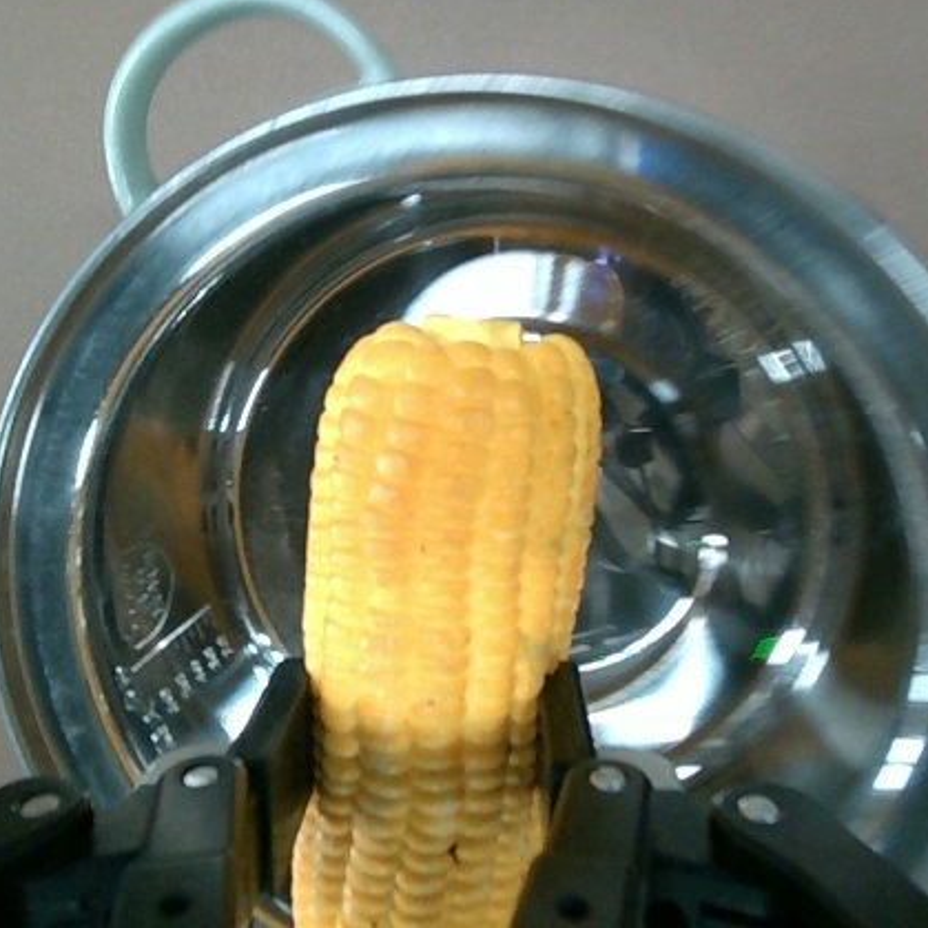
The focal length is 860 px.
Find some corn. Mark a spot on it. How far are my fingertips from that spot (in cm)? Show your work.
Where the fingertips would meet: pixel (431, 712), depth ≈ 16.4 cm
Corn: pixel (455, 472), depth ≈ 14.3 cm
Ahead = object depth - fingertip depth = 14.3 - 16.4 = -2.1 cm
Right of the fingertips ≈ 0.5 cm
Down from the fingertips ≈ -4.8 cm
Total distance = √(ahead² + right² + down²) = √((-2.1)² + 0.5² + (-4.8)²) = 5.3 cm
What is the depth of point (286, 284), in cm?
19.2
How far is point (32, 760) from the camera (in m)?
0.188
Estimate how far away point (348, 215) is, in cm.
18.2
